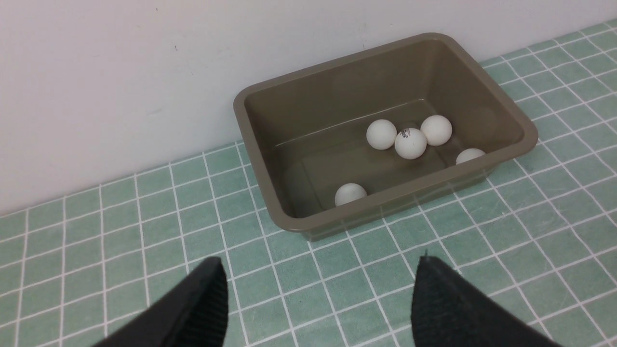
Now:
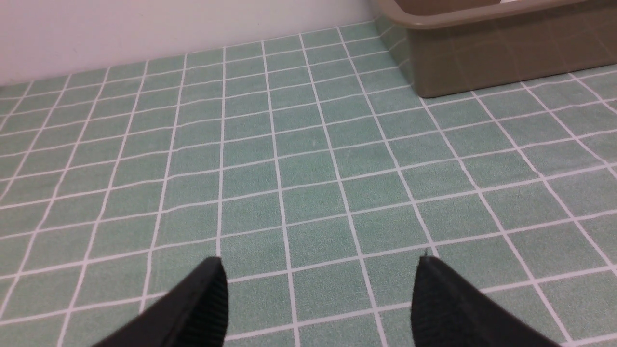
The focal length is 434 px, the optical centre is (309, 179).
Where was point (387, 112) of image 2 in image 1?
[282, 260]
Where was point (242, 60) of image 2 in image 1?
[154, 195]
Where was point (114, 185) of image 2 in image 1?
out of view
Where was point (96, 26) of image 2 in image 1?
[7, 183]
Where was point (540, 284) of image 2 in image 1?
out of view
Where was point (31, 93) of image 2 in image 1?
out of view
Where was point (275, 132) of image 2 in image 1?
hidden
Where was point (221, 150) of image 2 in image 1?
hidden
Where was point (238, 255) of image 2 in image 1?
out of view
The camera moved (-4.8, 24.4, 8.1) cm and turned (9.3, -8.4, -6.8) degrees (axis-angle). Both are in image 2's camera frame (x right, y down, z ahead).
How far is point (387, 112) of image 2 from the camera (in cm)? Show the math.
In image 1: (282, 260)
Lens distortion: small
Corrected for the turn = (282, 260) rotated by (-9.3, 8.4, 6.8) degrees = (332, 336)
Parallax in y = 336 − 112 = 224 px
Pixels from centre = 336 − 179 = 157 px
Depth = (focal length × move down − pixels from centre × move ahead) / parallax = (434 × 24.4 − 157 × 8.1) / 224 = (10589.6 − 1271.7) / 224 = 9317.9 / 224 = 41.6 cm
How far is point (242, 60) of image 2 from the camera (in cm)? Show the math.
In image 1: (154, 195)
Lens distortion: small
Corrected for the turn = (154, 195) rotated by (-9.3, 8.4, 6.8) degrees = (216, 250)
Parallax in y = 250 − 60 = 190 px
Pixels from centre = 250 − 179 = 71 px
Depth = (focal length × move down − pixels from centre × move ahead) / parallax = (434 × 24.4 − 71 × 8.1) / 190 = (10589.6 − 575.1) / 190 = 10014.5 / 190 = 52.7 cm
